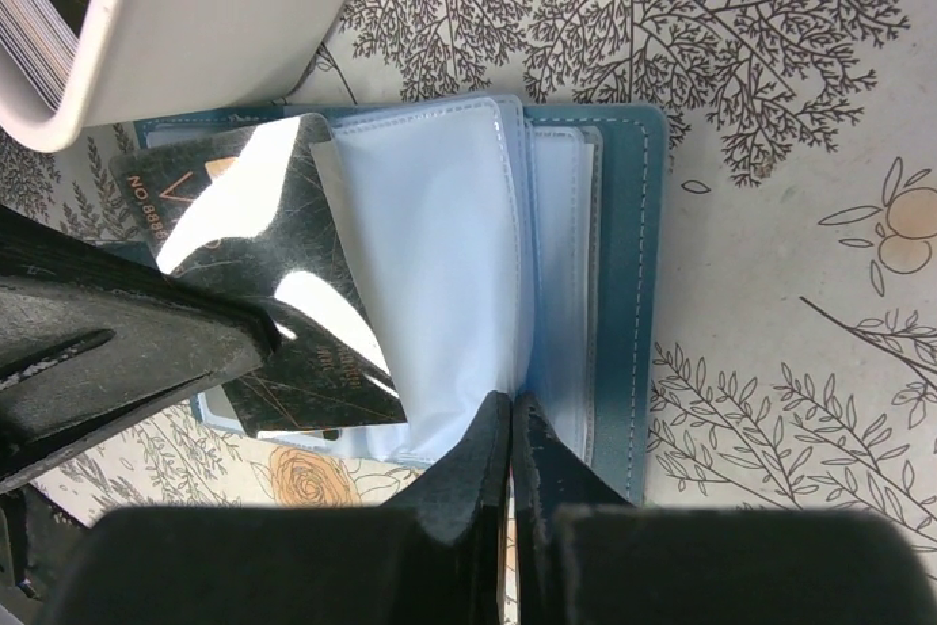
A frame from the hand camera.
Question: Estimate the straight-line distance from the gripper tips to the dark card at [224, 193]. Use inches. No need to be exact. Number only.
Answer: 4

